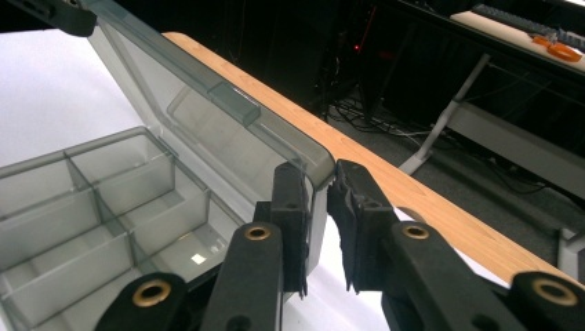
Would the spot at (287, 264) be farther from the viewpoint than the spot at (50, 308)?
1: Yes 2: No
2: No

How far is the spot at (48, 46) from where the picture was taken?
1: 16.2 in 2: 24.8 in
1: 16.2 in

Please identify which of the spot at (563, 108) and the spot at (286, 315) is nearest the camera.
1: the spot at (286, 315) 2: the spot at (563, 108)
1: the spot at (286, 315)

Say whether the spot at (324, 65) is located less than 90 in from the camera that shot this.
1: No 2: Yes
2: Yes

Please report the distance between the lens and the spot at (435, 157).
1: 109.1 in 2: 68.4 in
2: 68.4 in

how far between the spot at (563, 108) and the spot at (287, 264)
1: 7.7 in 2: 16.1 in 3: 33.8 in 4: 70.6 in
4: 70.6 in

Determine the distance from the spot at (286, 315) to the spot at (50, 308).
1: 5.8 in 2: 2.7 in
1: 5.8 in

